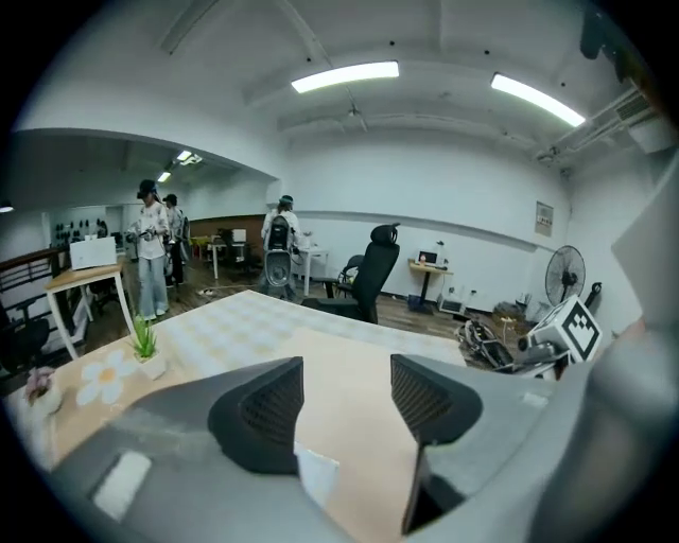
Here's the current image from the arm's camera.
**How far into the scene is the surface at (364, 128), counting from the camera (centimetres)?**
207.3 centimetres

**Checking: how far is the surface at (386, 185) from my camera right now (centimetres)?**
231.5 centimetres

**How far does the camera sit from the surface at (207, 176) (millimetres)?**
3492 millimetres

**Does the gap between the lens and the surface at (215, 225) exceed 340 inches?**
no

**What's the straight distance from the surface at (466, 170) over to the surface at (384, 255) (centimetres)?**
238.1 centimetres

